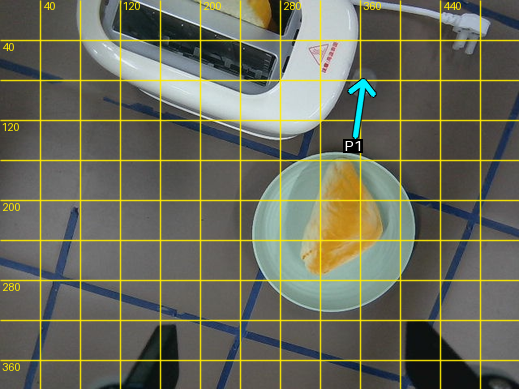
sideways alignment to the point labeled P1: right: 8 centimetres
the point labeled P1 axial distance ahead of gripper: 18 centimetres
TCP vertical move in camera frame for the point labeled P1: up
